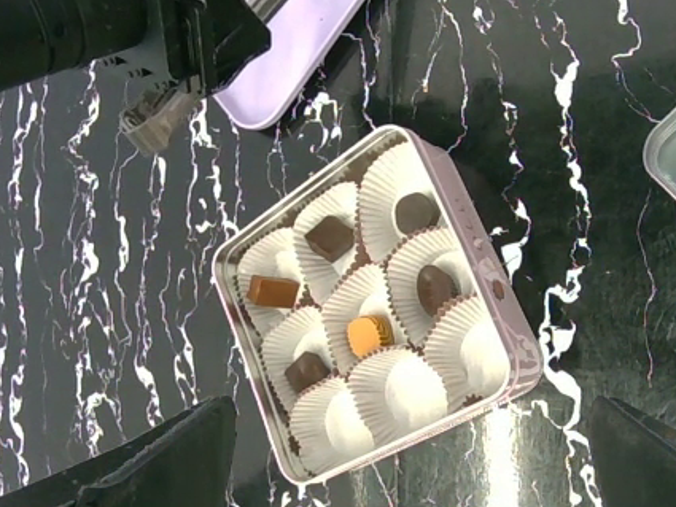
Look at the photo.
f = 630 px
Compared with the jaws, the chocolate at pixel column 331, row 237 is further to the left in the image.
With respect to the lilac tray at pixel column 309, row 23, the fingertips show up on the right side of the frame.
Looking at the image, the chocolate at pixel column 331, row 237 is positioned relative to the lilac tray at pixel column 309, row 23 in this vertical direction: down.
